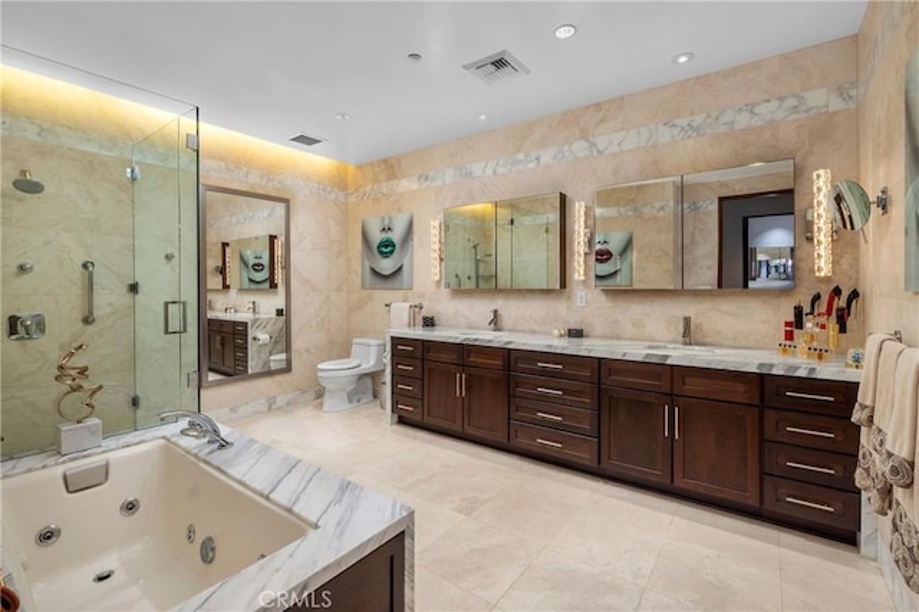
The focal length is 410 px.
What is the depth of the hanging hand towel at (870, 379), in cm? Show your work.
Endpoints: (882, 333), (856, 424)
Actual size ≈ 37.0 cm
Apparent size = √((882 - 856)² + (424 - 333)²) = 95 px
Depth = focal length · actual size / apparent size = 410 · 37.0 / 95 = 159.7 cm
